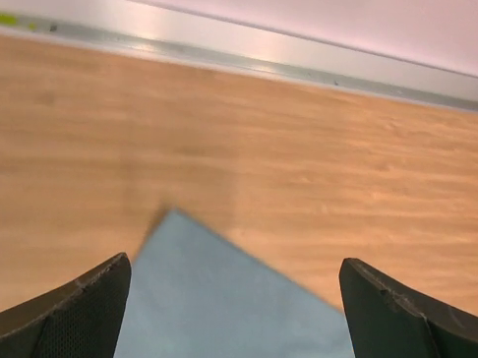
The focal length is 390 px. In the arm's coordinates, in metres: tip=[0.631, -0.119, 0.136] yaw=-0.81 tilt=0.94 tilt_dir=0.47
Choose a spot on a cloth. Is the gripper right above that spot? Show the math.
Cloth: pixel (233, 357)
Spot straight below the gripper: (181, 242)
Gap right in the picture: about 0.036 m
Gap up in the picture: about -0.078 m
Picture right, in the arm's axes = (cos(yaw), sin(yaw)) = (cos(-0.81), sin(-0.81)) = (0.689, -0.724)
Picture up, in the arm's axes = (-sin(yaw), cos(yaw)) = (0.724, 0.689)
Move = gap right * picture right + gap up * picture up = 0.036 * (0.689, -0.724) + (-0.078) * (0.724, 0.689) = (-0.032, -0.080) m
Goal = tip + move = (0.631, -0.119) + (-0.032, -0.080) = (0.599, -0.199) m
Length of the move = sqrt((-0.032)^2 + (-0.080)^2) = 0.086 m
Lined up (within 0.02 m)? 0.086 >= 0.02, so no
